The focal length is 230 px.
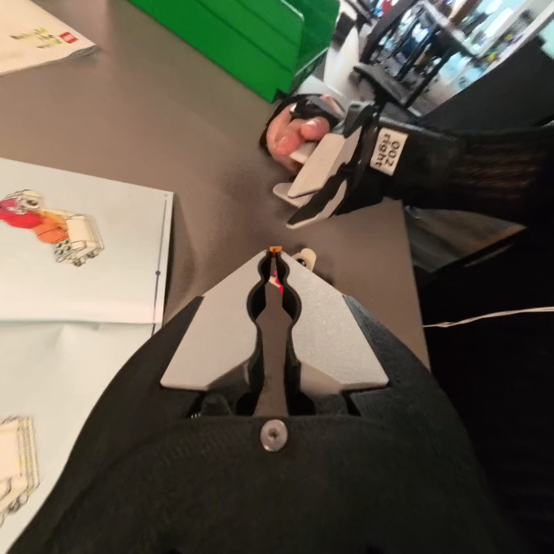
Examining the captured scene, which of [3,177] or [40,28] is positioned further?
[40,28]

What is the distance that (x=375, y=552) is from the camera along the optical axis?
37 mm

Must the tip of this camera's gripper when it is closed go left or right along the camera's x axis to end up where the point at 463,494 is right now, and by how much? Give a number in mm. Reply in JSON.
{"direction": "right", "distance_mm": 34}

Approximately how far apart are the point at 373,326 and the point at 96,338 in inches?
6.19

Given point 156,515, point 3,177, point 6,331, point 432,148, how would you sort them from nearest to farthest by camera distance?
point 156,515 → point 6,331 → point 3,177 → point 432,148

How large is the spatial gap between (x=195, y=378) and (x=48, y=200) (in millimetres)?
186

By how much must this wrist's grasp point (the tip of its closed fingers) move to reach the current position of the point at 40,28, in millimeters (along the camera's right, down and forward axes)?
(-236, -234, 80)

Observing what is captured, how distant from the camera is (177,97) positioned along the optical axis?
276mm

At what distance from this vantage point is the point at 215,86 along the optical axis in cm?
31.7

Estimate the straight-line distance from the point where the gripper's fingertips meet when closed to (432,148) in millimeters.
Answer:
188

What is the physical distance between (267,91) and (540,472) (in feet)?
1.64

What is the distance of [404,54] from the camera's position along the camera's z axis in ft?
13.68

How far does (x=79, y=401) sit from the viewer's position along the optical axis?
127 millimetres

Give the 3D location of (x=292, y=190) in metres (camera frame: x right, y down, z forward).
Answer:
(0.010, -0.060, 0.160)

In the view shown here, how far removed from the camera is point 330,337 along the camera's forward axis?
0.256ft

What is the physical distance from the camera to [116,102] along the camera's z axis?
0.771 ft

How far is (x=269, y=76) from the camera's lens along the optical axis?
32.3 cm

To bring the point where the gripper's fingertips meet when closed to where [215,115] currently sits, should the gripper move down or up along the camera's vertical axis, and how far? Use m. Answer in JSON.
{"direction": "up", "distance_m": 0.187}

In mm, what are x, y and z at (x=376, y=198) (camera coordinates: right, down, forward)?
(149, -117, 348)

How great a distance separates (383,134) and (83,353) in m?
0.31

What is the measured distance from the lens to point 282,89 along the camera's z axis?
1.076 ft

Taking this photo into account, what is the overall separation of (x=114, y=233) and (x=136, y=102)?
0.17m

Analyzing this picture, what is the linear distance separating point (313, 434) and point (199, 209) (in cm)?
21.2

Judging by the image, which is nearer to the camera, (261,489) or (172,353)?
(261,489)

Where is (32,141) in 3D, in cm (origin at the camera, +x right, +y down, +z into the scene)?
(-19.3, -10.6, 18.3)

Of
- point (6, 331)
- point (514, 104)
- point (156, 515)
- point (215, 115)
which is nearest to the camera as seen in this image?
point (156, 515)

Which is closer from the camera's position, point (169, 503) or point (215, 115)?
point (169, 503)
